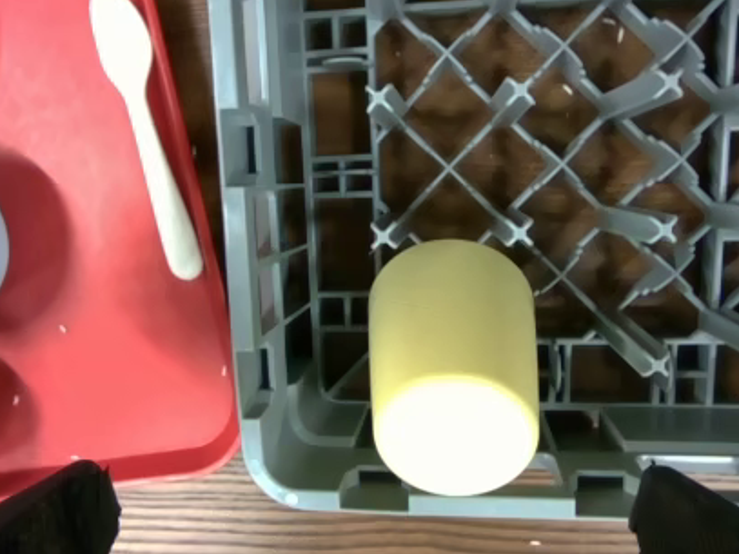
[request] Along the viewing direction, how far away is the yellow cup at column 453, row 367?
[reply] 194 millimeters
[request] The yellow cup at column 453, row 367 width?
[reply] 60 millimeters
[request] Longest side of the yellow cup at column 453, row 367 — how long?
[reply] 92 millimeters
